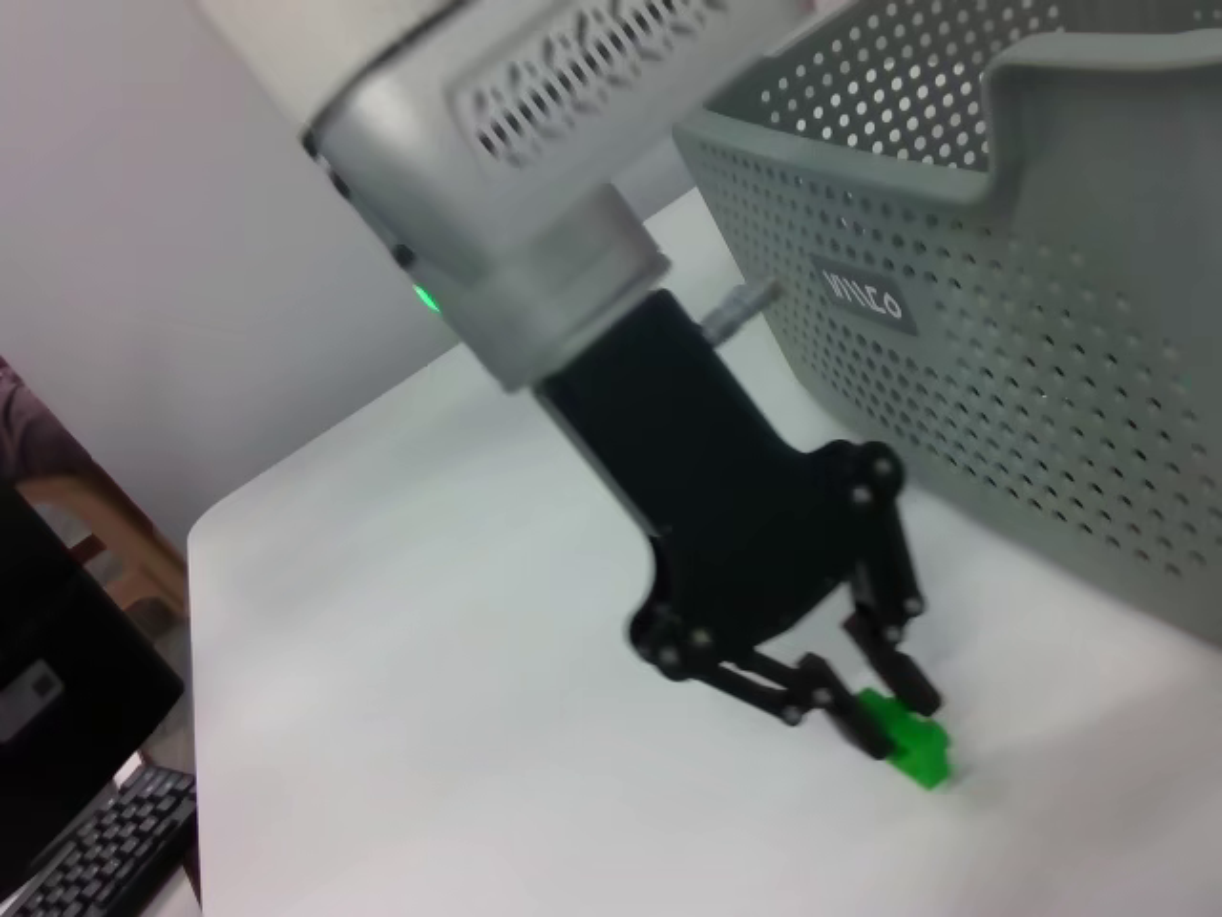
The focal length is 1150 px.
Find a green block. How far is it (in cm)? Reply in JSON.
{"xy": [907, 738], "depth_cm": 32.8}
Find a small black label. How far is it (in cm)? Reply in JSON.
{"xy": [860, 298], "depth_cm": 37.4}
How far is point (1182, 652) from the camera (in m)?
0.336
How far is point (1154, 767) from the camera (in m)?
0.313
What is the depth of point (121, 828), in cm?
84.1
